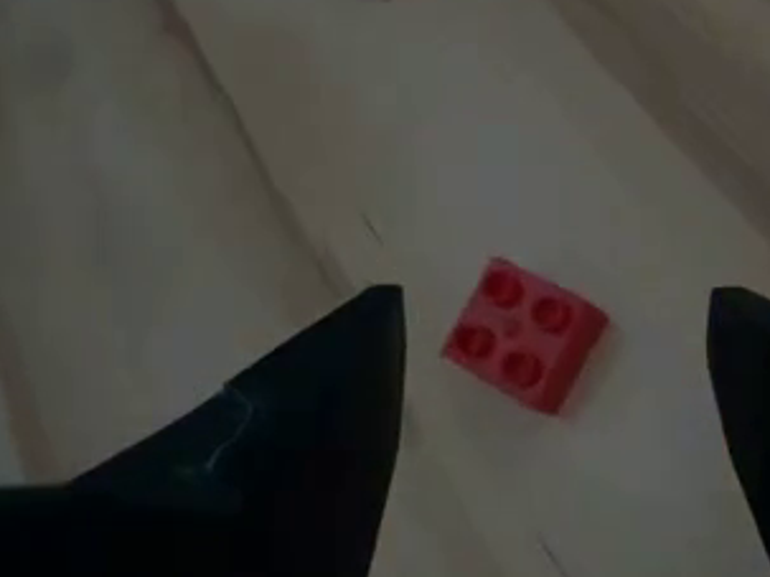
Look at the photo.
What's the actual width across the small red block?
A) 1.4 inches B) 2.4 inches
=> A
